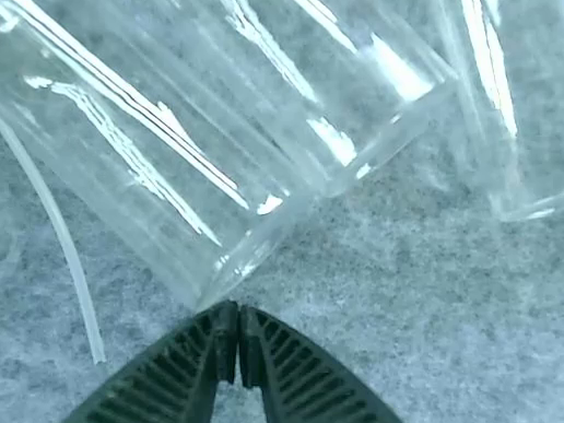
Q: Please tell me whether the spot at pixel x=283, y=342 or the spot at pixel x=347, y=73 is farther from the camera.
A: spot at pixel x=347, y=73
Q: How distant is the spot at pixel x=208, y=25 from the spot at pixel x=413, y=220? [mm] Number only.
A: 84
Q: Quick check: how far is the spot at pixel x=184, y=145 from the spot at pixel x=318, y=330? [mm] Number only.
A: 65
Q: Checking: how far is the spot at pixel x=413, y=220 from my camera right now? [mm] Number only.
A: 139
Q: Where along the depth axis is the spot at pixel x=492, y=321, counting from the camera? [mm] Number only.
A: 134
